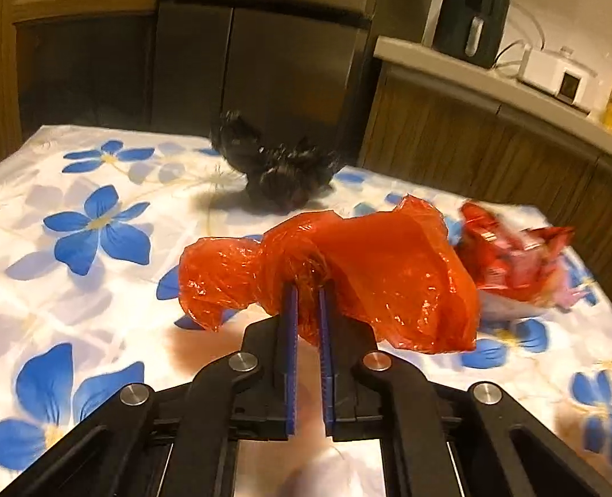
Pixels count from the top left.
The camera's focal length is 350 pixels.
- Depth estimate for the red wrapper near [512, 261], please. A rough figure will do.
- About 0.21 m.
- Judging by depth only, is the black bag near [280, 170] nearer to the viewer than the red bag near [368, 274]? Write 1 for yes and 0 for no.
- 0
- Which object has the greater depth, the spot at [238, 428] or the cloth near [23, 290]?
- The cloth near [23, 290].
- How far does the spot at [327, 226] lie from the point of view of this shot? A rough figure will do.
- About 0.13 m.
